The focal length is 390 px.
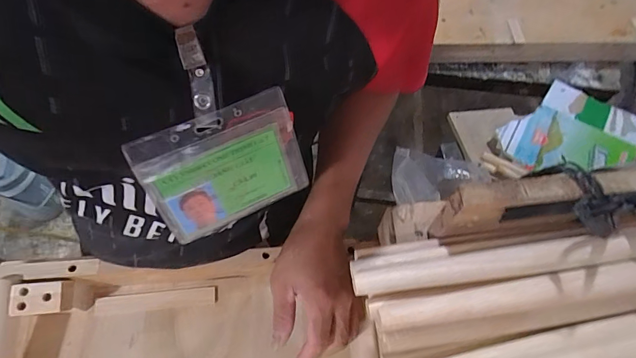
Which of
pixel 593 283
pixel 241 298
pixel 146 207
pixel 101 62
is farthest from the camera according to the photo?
pixel 241 298

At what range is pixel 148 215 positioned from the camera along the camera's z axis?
1.238 ft

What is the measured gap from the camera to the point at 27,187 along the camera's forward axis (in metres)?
1.312

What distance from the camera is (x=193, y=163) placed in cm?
24.6

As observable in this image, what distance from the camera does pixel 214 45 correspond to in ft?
0.727

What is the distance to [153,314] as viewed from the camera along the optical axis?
0.514 metres

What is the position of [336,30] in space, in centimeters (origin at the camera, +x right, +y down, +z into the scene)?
(1.2, -9.5, 24.9)

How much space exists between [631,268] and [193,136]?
13.95 inches

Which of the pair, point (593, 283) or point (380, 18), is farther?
point (593, 283)

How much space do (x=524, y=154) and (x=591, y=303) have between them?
0.515 meters

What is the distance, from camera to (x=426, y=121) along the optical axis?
1630mm

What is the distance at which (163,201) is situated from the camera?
25.0 cm

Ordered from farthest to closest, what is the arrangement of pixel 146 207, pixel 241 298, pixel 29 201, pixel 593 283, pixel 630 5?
pixel 29 201
pixel 630 5
pixel 241 298
pixel 146 207
pixel 593 283

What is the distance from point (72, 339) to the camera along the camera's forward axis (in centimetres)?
49.6

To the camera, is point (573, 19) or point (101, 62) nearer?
point (101, 62)

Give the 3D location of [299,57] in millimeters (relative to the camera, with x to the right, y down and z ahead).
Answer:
(-12, -77, 248)

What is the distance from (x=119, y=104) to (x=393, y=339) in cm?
26.6

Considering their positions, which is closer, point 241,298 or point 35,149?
point 35,149

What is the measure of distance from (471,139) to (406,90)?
0.417 m

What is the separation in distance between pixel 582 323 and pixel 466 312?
9.6cm

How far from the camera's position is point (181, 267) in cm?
49.0

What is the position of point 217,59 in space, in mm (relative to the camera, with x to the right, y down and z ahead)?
(-58, -69, 226)

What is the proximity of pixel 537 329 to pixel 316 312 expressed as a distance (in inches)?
7.69
